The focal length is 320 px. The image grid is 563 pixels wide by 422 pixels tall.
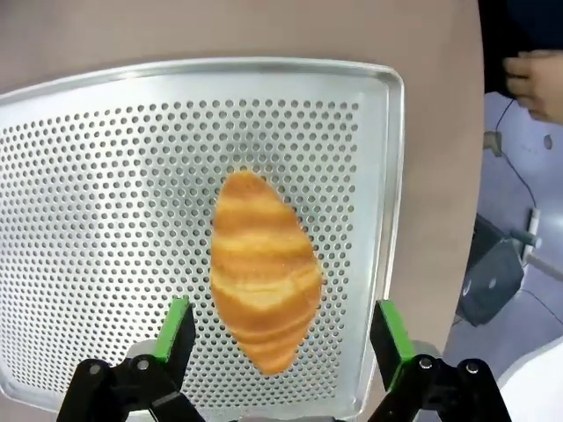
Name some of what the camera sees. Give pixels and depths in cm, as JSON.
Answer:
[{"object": "bread", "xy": [265, 273], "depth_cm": 17.1}]

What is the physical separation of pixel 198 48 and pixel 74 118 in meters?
0.096

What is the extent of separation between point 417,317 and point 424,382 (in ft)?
0.627

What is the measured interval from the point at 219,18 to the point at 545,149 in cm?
175.9

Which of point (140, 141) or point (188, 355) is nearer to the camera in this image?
point (188, 355)

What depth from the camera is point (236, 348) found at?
23.7 cm

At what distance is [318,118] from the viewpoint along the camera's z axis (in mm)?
197

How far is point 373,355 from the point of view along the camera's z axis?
0.246m

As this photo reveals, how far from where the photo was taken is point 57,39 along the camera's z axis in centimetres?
15.9

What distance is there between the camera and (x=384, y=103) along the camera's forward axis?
199mm

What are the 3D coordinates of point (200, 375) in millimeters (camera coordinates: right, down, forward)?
(-69, 134, 240)

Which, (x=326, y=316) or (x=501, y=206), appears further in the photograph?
(x=501, y=206)

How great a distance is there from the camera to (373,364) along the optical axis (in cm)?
24.8

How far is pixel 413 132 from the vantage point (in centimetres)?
20.8

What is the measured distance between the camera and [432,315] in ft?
0.831

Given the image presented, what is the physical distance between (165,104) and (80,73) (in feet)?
0.227

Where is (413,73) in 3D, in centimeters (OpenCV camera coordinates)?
(9.3, -10.1, 19.6)

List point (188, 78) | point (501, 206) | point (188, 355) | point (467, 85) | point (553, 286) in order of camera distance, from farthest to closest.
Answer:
point (553, 286) > point (501, 206) > point (467, 85) > point (188, 78) > point (188, 355)
